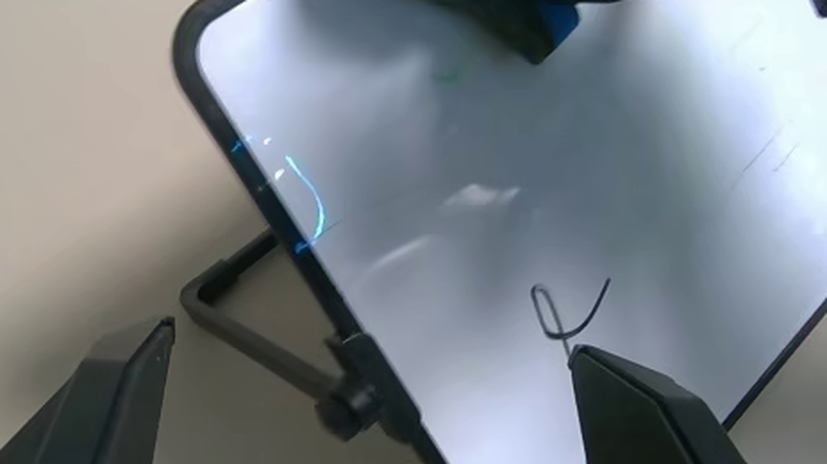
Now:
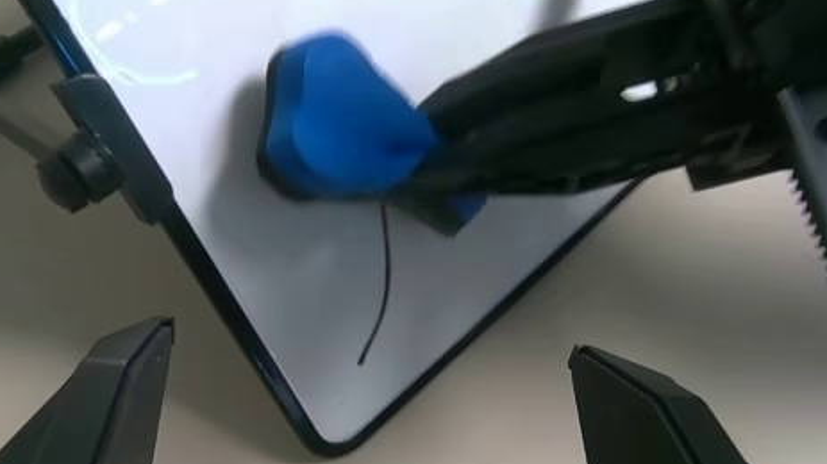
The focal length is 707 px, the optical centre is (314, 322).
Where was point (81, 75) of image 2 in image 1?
[352, 335]
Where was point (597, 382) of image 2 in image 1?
on the gripper
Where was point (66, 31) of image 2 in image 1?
[336, 296]
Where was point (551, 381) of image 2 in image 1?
out of view
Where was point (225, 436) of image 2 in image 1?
out of view
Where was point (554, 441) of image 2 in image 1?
out of view
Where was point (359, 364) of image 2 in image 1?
out of view
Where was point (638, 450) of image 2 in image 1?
on the gripper
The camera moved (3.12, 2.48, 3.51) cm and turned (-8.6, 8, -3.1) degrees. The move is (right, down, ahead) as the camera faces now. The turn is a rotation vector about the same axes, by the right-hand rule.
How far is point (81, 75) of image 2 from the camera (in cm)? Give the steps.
Match in image 1: (352, 335)
Lens distortion: small
Without the rotation = (352, 335) rotated by (8.6, -8, 3.1) degrees = (255, 227)
Shift in x = 255 - 81 = 174 px
Pixels from centre = 255 - 314 = -59 px
Depth = (focal length * move right - pixels from centre * move ahead) / shift = (707 * 3.12 - (-59) * 3.51) / 174 = (2205.84 - (-207.09)) / 174 = 2412.93 / 174 = 13.9 cm
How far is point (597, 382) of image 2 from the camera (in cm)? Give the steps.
Match in image 1: it moves with the camera, so can't triangulate
Depth ~ 11.5 cm
